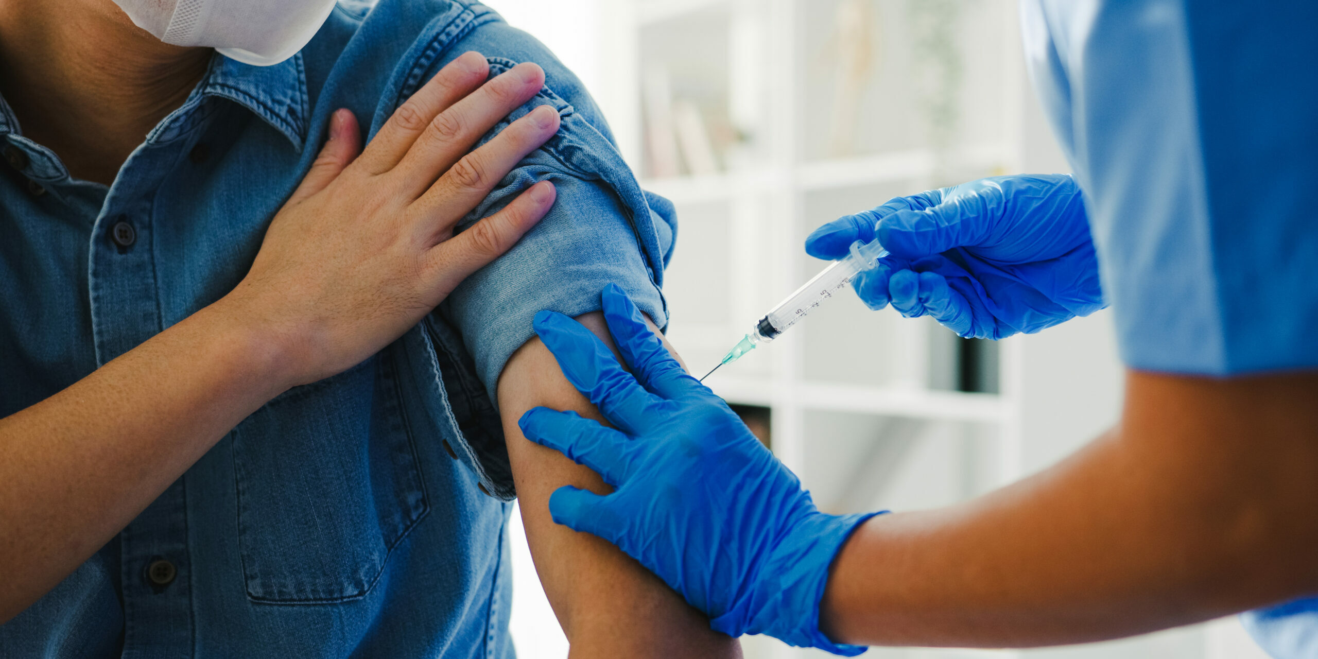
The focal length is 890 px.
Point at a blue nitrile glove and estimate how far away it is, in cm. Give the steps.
Position in the image: (977, 256)
Edge pixels: (805, 250), (1095, 259)
Apparent span = sqrt((1095 - 805)^2 + (259 - 250)^2) = 290 px
Physical span ≈ 16.4 cm
Depth = focal length * physical span / apparent span = 890 * 16.4 / 290 = 50.3 cm
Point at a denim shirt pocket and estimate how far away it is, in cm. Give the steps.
Position in the image: (327, 485)
Edge pixels: (285, 601), (387, 348)
Apparent span = sqrt((387 - 285)^2 + (601 - 348)^2) = 273 px
Physical span ≈ 13.7 cm
Depth = focal length * physical span / apparent span = 890 * 13.7 / 273 = 44.7 cm
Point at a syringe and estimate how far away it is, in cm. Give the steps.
Position in the image: (807, 298)
Edge pixels: (700, 379), (878, 244)
Apparent span = sqrt((878 - 700)^2 + (379 - 244)^2) = 223 px
Physical span ≈ 12.3 cm
Depth = focal length * physical span / apparent span = 890 * 12.3 / 223 = 49.1 cm
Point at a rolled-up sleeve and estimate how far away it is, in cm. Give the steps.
Position in the image: (564, 240)
Edge pixels: (483, 380), (617, 151)
Apparent span = sqrt((617 - 483)^2 + (380 - 151)^2) = 265 px
Physical span ≈ 12.3 cm
Depth = focal length * physical span / apparent span = 890 * 12.3 / 265 = 41.3 cm
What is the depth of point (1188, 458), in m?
0.265
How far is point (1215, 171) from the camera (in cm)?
26.2
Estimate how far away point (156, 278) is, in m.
0.439
